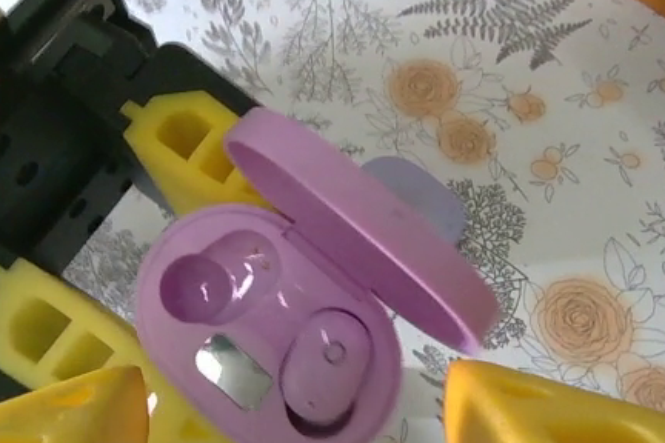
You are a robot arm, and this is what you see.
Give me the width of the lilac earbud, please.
Approximately 1.5 centimetres.
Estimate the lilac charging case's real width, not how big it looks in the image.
Approximately 5.5 centimetres.
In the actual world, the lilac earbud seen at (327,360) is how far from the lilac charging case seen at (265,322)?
Approximately 1.5 centimetres.
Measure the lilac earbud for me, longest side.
Approximately 2.2 centimetres.
